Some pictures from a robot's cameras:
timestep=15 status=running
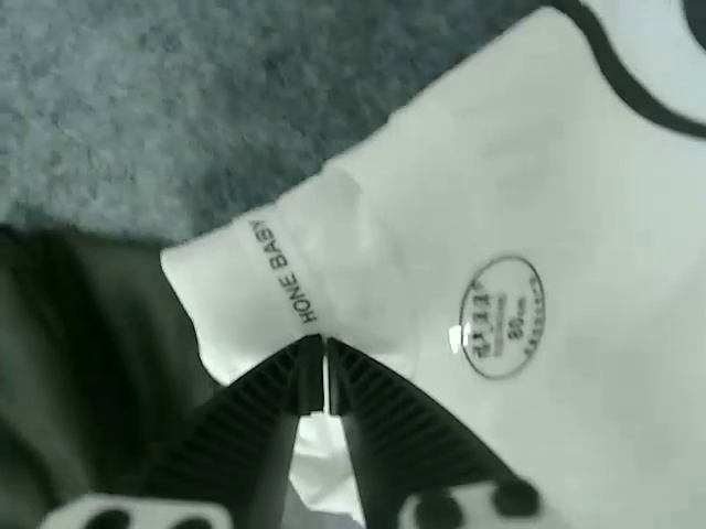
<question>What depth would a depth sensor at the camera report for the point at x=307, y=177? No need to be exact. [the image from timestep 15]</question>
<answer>129 millimetres</answer>
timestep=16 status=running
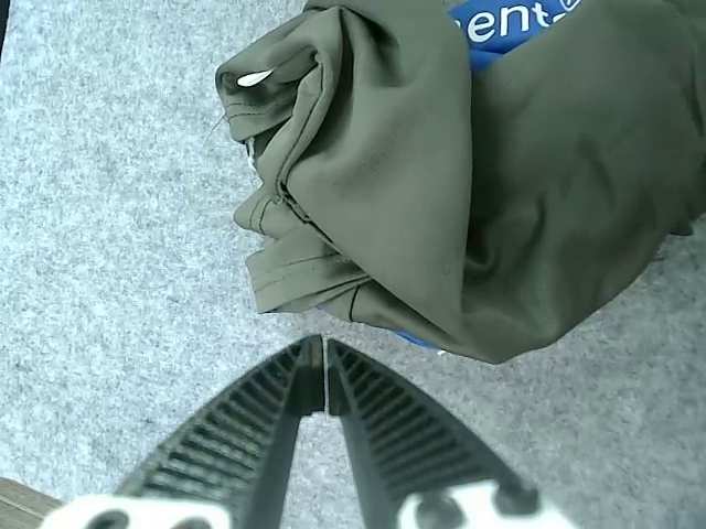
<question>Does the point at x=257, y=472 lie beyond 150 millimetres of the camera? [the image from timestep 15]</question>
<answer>no</answer>
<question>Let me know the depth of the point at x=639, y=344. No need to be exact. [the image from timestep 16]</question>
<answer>243 millimetres</answer>
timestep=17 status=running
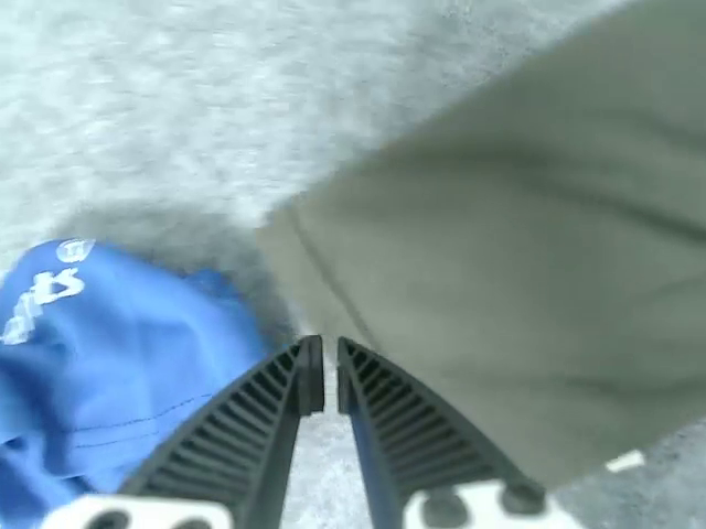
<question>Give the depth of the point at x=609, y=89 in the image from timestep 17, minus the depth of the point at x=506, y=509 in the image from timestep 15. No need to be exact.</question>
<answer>123 millimetres</answer>
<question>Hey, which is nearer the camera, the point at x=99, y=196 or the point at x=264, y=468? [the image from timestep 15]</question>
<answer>the point at x=264, y=468</answer>
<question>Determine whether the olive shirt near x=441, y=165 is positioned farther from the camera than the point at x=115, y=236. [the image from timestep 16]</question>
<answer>no</answer>
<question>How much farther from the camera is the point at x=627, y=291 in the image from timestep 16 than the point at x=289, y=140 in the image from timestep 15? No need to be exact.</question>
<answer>115 millimetres</answer>
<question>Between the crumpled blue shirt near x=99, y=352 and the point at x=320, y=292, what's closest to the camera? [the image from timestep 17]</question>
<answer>the crumpled blue shirt near x=99, y=352</answer>
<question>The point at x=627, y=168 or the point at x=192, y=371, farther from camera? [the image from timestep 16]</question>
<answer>the point at x=192, y=371</answer>
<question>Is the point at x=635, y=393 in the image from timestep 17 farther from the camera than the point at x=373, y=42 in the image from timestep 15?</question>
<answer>yes</answer>
